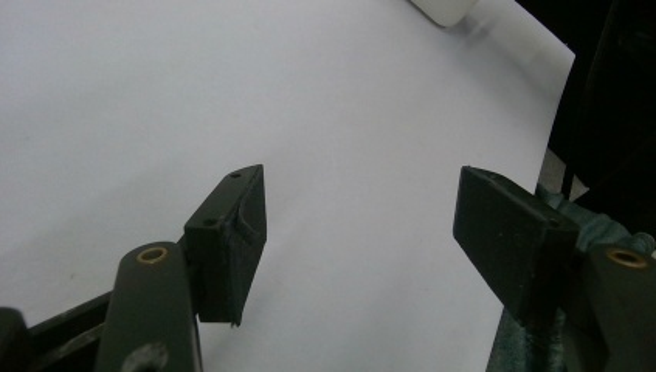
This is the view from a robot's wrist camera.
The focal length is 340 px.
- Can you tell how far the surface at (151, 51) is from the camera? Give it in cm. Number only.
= 19.4
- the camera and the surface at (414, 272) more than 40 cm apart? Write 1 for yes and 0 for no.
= 0
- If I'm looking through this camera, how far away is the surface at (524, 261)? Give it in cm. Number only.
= 7.8
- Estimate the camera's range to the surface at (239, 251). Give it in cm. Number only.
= 8.1
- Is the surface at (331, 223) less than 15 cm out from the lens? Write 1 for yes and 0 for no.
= 0
